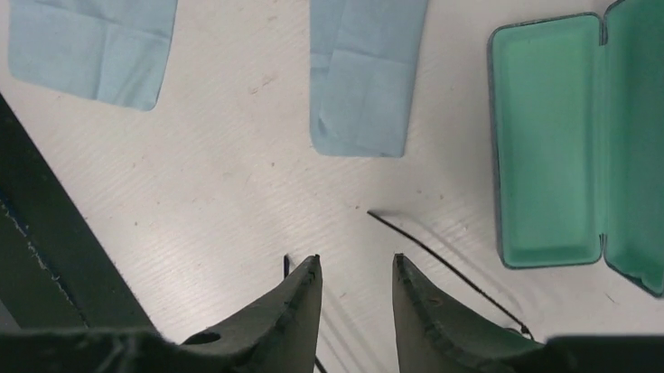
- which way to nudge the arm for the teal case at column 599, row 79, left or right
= right
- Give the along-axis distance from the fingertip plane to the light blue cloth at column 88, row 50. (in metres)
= 0.210
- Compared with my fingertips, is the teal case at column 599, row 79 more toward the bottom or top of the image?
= Top
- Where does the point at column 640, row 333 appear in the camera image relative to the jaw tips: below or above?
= Below
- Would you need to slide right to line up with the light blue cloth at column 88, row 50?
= No
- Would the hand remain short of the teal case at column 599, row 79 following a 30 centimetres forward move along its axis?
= No
